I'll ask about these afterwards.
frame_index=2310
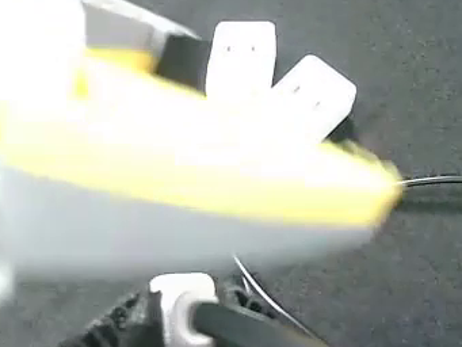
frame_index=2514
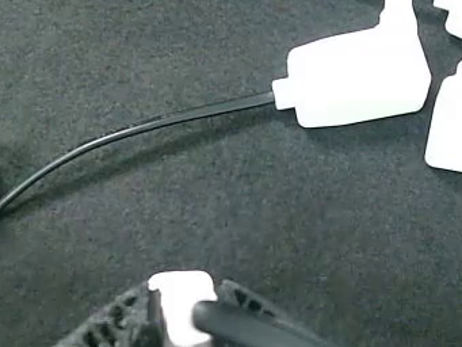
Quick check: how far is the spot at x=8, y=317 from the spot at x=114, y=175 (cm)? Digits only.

6.4

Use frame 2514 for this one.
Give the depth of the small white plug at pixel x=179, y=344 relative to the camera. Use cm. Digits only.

12.2

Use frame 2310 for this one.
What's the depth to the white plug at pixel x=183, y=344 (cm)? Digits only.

12.1

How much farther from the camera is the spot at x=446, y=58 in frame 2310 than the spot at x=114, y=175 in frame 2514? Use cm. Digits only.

7.0

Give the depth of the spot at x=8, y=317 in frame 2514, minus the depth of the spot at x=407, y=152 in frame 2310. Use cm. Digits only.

-6.2

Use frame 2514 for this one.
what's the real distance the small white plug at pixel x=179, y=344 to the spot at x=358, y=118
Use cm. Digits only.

13.7

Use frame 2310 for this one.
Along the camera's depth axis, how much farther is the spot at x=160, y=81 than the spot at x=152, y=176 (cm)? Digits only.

6.8

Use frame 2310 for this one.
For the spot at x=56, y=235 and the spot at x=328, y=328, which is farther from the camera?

spot at x=328, y=328

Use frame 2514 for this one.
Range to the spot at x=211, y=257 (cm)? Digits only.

21.8

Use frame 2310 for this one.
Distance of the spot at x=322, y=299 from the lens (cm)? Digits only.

24.0

